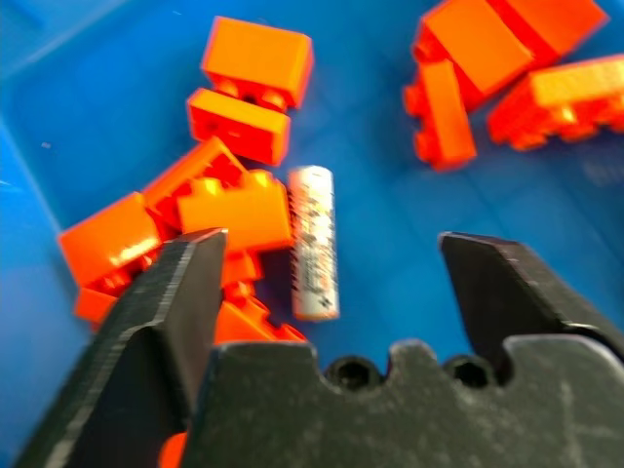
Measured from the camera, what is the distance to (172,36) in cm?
15.1

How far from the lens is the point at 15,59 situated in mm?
153

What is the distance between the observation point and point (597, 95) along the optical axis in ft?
0.346

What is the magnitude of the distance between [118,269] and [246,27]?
0.294ft

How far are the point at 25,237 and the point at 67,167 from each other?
3.0 cm

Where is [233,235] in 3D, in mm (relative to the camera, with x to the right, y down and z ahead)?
(-22, 1, 117)

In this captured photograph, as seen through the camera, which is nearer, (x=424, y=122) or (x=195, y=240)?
(x=195, y=240)

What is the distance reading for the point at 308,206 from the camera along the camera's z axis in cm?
12.4

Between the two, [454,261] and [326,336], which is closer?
[454,261]

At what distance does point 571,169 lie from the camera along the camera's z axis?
0.133m

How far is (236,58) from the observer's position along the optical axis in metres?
0.127

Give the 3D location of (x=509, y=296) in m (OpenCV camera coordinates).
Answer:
(0.039, 0.012, 0.073)

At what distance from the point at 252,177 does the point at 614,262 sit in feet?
0.408

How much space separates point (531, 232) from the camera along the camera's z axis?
0.431ft

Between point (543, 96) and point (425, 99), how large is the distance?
34mm

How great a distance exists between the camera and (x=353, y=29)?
0.146 metres

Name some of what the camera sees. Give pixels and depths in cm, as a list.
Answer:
- battery (316, 242): 12.3 cm

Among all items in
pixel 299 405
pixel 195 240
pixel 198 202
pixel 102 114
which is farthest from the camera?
pixel 102 114
